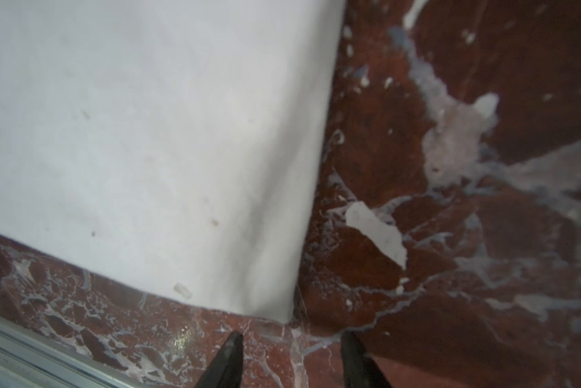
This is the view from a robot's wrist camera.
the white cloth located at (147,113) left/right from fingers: left by 37 mm
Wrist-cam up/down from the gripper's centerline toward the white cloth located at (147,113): up
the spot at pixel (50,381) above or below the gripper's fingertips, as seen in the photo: below
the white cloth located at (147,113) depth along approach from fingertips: 5 mm
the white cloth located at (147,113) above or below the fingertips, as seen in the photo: above
